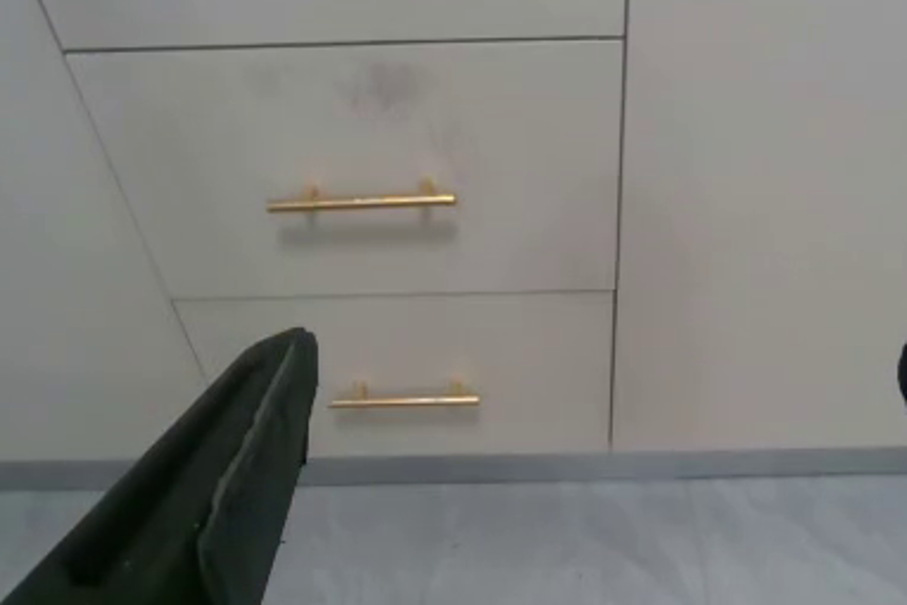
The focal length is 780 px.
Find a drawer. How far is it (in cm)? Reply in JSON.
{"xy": [236, 126], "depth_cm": 62.5}
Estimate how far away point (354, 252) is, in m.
0.715
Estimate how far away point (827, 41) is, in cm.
59.2
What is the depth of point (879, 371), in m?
0.826
